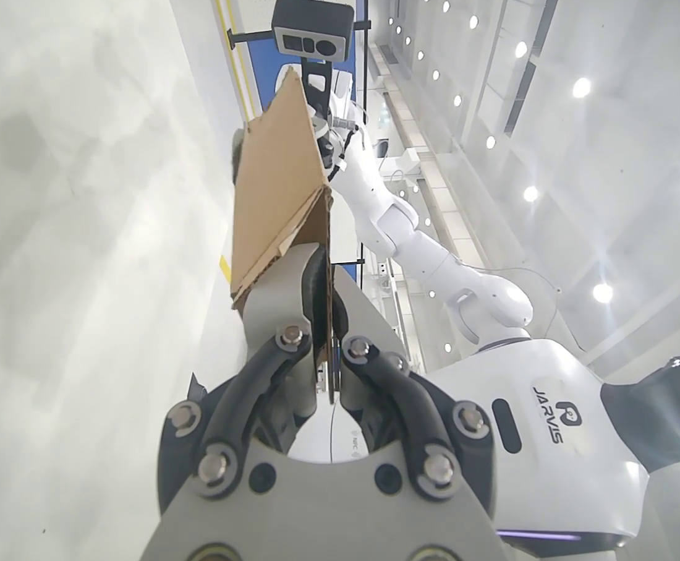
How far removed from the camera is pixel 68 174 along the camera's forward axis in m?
0.225

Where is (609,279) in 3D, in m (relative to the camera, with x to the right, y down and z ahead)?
(3.079, -0.011, 3.330)

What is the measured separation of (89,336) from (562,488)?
54.2cm

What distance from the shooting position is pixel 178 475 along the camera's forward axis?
0.200 ft

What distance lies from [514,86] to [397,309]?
12.842ft

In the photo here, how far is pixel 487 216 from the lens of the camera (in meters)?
5.066

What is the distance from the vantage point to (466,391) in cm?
46.5

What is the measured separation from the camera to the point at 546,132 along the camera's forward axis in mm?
3823

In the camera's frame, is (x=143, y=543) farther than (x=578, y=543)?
No

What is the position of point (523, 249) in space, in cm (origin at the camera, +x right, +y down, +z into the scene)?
(278.2, -46.8, 449.9)

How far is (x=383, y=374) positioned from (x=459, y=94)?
6.475 meters

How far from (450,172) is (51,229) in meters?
6.423

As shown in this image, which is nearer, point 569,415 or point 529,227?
point 569,415

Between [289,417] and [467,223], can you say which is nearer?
[289,417]

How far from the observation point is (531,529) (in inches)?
14.23

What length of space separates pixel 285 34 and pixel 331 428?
528mm

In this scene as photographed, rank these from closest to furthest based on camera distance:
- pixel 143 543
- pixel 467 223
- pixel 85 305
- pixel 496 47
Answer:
pixel 85 305
pixel 143 543
pixel 496 47
pixel 467 223

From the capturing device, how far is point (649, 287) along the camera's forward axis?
2945 millimetres

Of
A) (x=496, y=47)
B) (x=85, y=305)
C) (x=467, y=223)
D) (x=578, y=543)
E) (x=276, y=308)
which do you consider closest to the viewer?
(x=276, y=308)

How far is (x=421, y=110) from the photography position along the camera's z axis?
6.215 m

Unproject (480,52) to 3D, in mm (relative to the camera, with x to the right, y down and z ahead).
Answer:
(2259, -3634, 4501)

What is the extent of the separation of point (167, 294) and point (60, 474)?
221 mm

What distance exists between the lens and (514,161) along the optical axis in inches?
174.66
